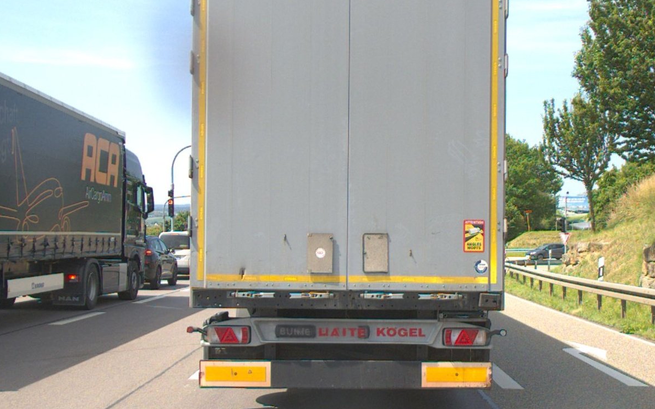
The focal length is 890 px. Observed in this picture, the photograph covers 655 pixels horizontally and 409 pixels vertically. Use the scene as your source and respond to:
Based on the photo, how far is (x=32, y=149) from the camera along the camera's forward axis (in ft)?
51.2

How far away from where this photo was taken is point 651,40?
22.2 metres

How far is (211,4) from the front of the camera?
7.17m

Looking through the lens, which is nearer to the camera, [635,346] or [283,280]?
[283,280]

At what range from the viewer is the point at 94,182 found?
19.4 meters

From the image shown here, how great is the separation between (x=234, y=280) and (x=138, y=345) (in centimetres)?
655

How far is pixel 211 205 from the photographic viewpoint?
7247mm

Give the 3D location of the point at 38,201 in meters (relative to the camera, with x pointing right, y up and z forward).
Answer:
(-5.13, 0.04, 16.00)

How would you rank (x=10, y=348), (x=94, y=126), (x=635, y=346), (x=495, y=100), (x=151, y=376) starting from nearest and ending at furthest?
(x=495, y=100), (x=151, y=376), (x=10, y=348), (x=635, y=346), (x=94, y=126)

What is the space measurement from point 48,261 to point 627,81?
46.0 ft

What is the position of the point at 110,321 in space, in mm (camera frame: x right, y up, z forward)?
(-4153, -2139, 17119)

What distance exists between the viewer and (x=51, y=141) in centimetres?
1641

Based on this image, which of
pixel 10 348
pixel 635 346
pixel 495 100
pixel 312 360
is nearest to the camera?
pixel 495 100

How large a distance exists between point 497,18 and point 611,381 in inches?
194

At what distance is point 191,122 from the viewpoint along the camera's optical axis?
279 inches

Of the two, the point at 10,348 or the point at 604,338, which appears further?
the point at 604,338

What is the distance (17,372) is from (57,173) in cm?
705

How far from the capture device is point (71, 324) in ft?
54.0

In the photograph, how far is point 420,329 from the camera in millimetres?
7180

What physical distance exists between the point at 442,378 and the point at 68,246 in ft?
39.1

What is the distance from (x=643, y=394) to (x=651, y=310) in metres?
12.1

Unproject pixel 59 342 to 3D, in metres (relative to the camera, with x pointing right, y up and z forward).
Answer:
(-4.05, -1.99, 13.52)

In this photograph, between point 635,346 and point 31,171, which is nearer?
point 635,346
